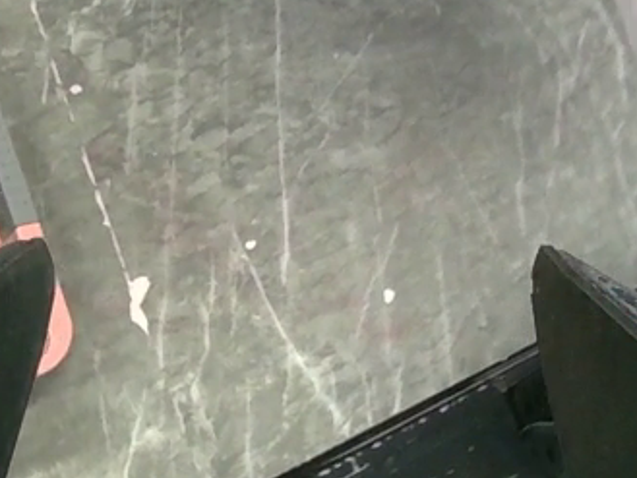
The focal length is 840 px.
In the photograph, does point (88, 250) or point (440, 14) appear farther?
point (440, 14)

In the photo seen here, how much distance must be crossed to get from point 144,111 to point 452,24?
30.0 cm

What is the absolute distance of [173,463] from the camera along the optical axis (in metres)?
0.465

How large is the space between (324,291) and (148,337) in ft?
0.405

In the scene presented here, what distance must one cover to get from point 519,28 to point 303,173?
0.298m

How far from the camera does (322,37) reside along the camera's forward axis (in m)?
0.614

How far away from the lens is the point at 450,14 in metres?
0.697

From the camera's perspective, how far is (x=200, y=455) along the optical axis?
18.67 inches

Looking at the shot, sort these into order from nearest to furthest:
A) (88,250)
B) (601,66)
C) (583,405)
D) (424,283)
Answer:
(583,405) < (88,250) < (424,283) < (601,66)

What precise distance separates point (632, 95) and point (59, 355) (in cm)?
63.1

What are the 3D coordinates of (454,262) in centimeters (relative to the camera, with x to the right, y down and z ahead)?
(9.9, 1.6, 61.5)

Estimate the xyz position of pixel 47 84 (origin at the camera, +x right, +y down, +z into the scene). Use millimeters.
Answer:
(-160, -92, 489)

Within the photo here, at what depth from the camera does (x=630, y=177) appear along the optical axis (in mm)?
758

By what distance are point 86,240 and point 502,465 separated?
31.4 centimetres

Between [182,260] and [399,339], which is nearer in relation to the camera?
[182,260]

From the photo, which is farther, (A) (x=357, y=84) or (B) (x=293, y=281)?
(A) (x=357, y=84)

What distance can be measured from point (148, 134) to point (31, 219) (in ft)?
0.495

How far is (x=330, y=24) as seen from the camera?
621 mm

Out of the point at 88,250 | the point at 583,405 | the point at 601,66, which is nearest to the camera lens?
the point at 583,405

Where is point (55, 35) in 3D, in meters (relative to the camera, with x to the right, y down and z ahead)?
(-0.160, -0.124, 0.501)

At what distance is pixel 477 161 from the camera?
0.660 m

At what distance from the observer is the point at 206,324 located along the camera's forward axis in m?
0.499

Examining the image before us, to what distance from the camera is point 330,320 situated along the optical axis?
1.786 feet
